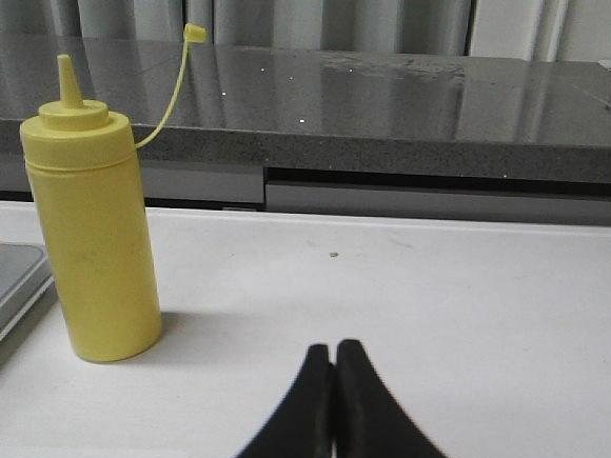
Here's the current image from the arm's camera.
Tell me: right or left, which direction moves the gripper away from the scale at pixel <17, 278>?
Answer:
Right
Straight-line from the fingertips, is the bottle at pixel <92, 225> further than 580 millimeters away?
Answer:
No
